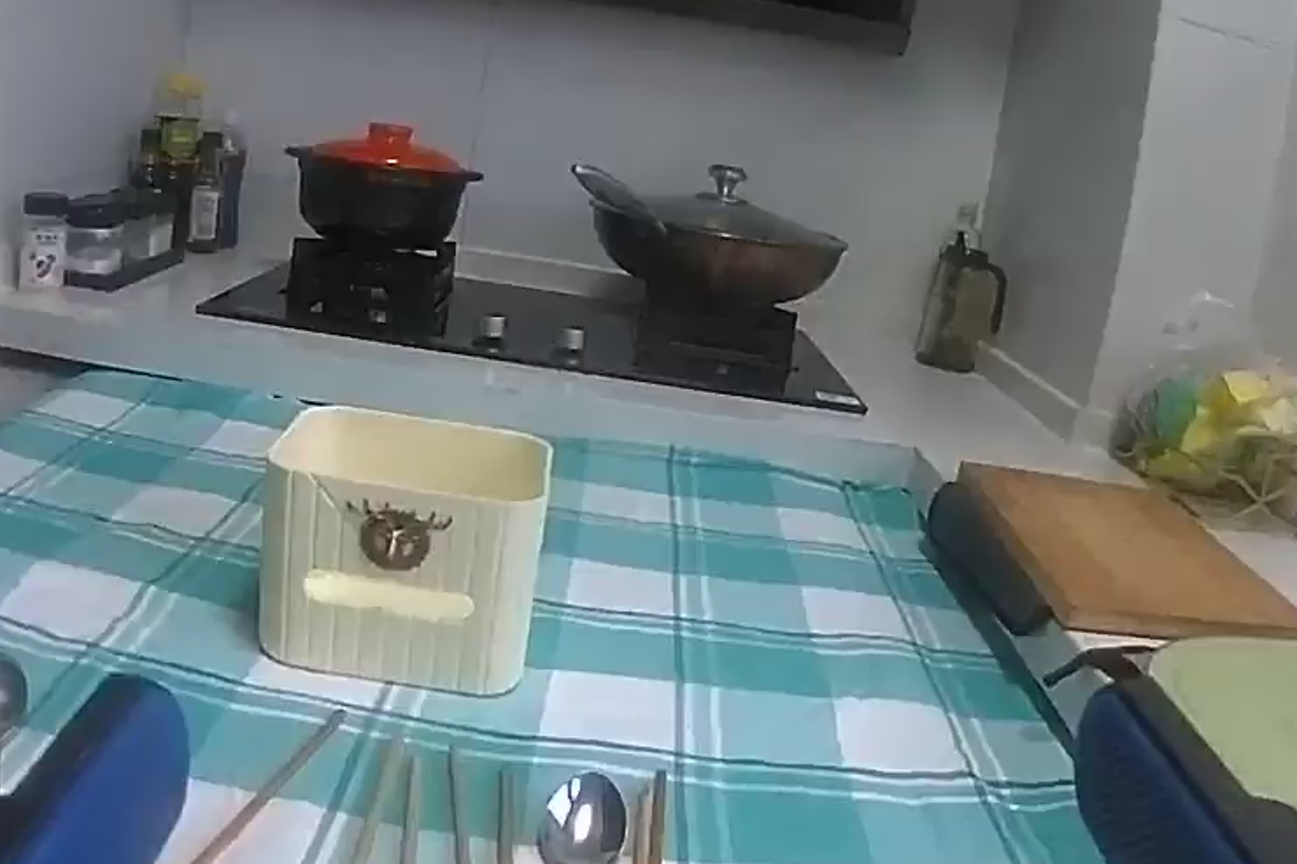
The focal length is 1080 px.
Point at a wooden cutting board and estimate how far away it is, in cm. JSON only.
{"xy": [1117, 559], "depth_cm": 72.7}
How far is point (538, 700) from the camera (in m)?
0.596
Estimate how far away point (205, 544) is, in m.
0.706
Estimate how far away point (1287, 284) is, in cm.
102.5
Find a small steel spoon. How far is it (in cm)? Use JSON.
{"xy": [581, 829], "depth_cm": 45.8}
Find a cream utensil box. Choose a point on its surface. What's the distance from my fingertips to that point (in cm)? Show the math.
Where the fingertips would meet: at (635, 657), depth ≈ 12.9 cm
Cream utensil box: at (405, 528), depth ≈ 56.0 cm
Forward = object depth - fingertip depth = 56.0 - 12.9 = 43.1 cm
Right of the fingertips ≈ -11.8 cm
Down from the fingertips ≈ 5.3 cm
Distance = sqrt(forward^2 + right^2 + down^2) = sqrt(43.1^2 + (-11.8)^2 + 5.3^2) = 45.0 cm
